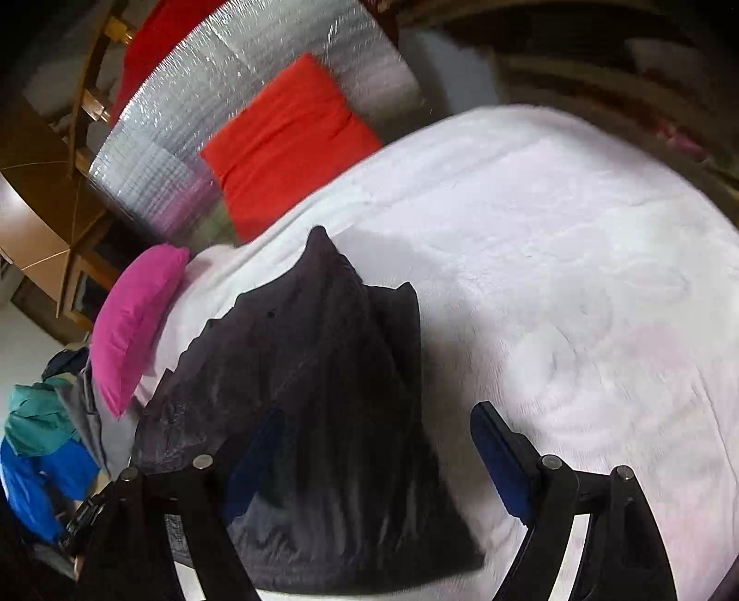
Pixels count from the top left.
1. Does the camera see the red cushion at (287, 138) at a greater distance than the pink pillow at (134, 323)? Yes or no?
Yes.
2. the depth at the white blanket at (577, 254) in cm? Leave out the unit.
16.2
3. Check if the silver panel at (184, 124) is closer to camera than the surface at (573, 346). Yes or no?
No.
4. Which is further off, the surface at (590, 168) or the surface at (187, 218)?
surface at (187, 218)
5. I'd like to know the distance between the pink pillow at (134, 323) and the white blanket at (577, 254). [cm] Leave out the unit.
61.7
